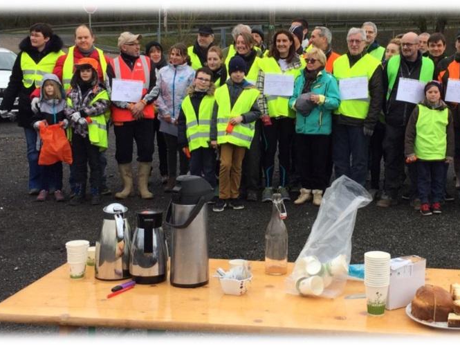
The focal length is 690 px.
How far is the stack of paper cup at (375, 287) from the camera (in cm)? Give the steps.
Edge pixels: (377, 250), (377, 315)
True span ≈ 26.4 cm
Span in the image = 315 - 250 = 65 px
Depth = focal length * true span / span in the image = 690 * 26.4 / 65 = 280.2 cm
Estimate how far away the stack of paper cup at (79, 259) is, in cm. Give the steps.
Edge pixels: (76, 239), (80, 277)
True span ≈ 18.4 cm
Span in the image = sqrt((80 - 76)^2 + (277 - 239)^2) = 38 px
Depth = focal length * true span / span in the image = 690 * 18.4 / 38 = 334.1 cm
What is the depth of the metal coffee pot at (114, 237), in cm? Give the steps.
Edge pixels: (113, 202), (111, 281)
True span ≈ 37.2 cm
Span in the image = sqrt((113 - 111)^2 + (281 - 202)^2) = 79 px
Depth = focal length * true span / span in the image = 690 * 37.2 / 79 = 324.9 cm
